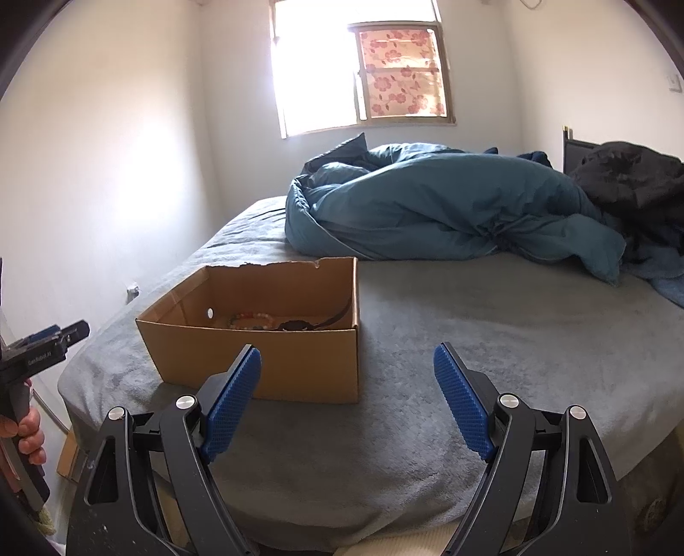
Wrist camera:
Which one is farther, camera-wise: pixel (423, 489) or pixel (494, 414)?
Pixel (423, 489)
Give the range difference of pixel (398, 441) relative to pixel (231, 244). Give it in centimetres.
-69.8 cm
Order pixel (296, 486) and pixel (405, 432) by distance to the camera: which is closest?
Pixel (296, 486)
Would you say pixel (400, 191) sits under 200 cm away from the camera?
Yes
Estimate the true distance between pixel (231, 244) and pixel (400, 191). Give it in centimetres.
65.5 cm
